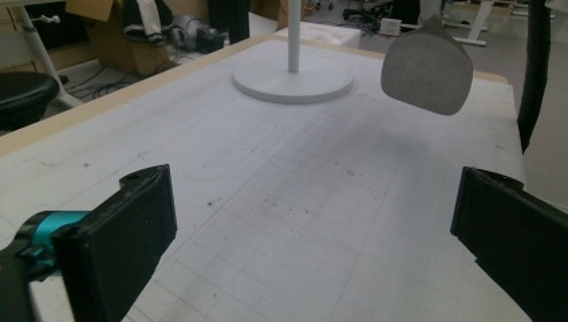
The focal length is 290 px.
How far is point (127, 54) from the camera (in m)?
2.02
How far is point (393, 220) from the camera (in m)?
0.26
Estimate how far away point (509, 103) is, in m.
0.45
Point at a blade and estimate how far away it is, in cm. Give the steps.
Pixel: (426, 67)
Opposite edges: (393, 41), (471, 68)
Size in the image = sqrt((471 - 393)^2 + (68 - 41)^2) = 83 px
Physical size: about 7.5 cm
Distance from the camera = focal length * physical size / size in the image = 290 * 7.5 / 83 = 26.2 cm
